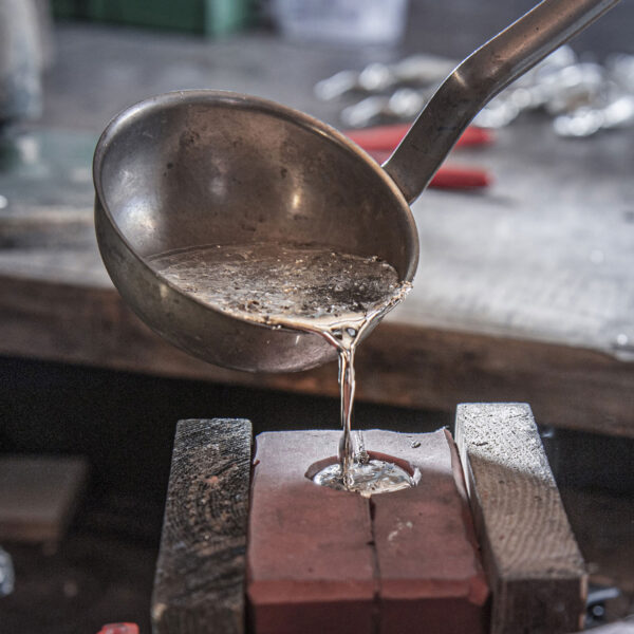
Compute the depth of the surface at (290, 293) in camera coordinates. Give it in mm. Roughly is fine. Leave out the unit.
396
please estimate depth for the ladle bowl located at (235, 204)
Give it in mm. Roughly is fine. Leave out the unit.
425
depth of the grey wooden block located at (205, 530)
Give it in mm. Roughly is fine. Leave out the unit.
385
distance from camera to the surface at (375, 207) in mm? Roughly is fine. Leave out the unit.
416
